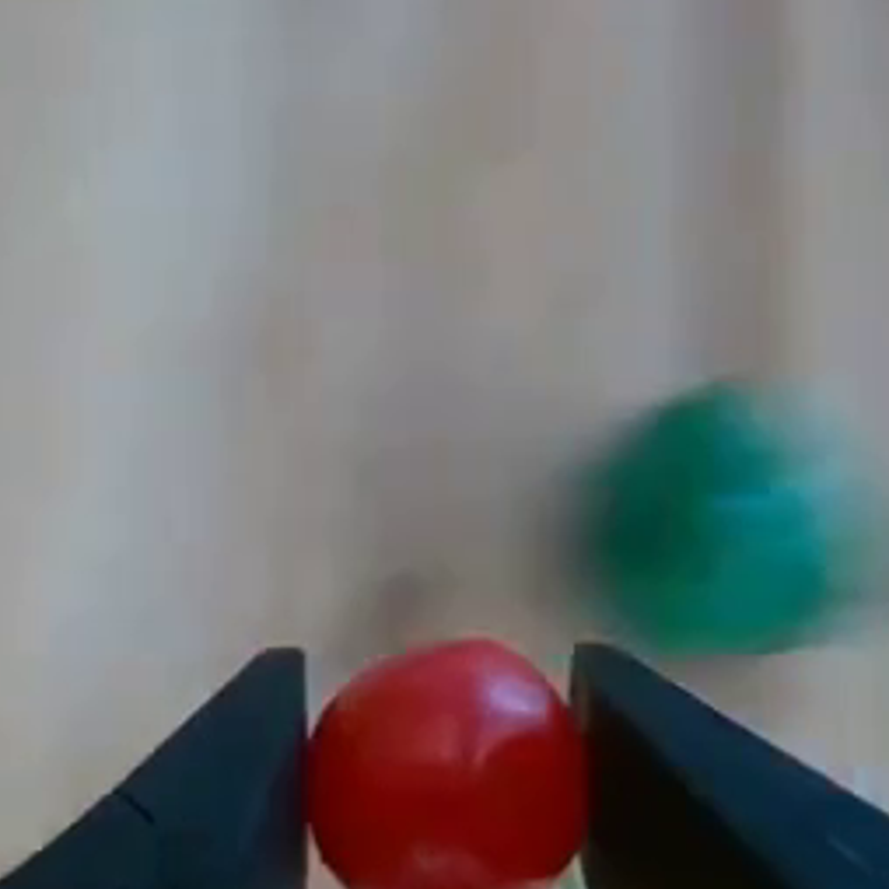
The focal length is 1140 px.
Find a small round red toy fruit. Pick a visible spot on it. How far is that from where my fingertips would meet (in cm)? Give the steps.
Where the fingertips would meet: pixel (449, 703), depth ≈ 10.9 cm
Small round red toy fruit: pixel (442, 747), depth ≈ 9.1 cm
Forward = object depth - fingertip depth = 9.1 - 10.9 = -1.8 cm
Right of the fingertips ≈ -0.2 cm
Down from the fingertips ≈ 0.0 cm
Distance = √(forward² + right² + down²) = √((-1.8)² + (-0.2)² + 0.0²) = 1.8 cm
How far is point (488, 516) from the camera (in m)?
0.23
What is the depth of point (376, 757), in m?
0.09
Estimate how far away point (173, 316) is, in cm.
22.1
